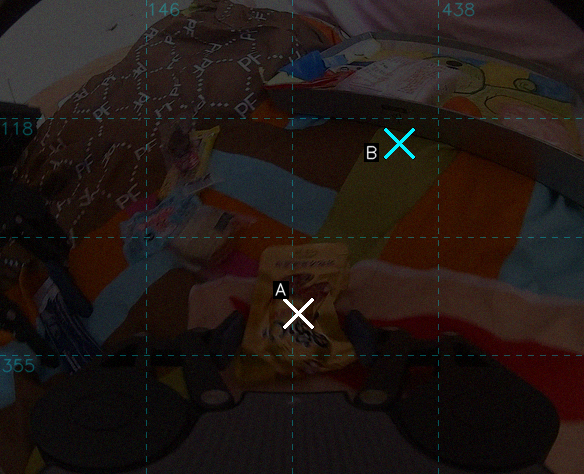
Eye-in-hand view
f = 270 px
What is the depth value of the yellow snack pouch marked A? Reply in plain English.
Approximately 5.0 inches.
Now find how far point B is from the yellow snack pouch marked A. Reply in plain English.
Somewhere around 6.2 inches.
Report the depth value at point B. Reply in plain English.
7.6 inches or so.
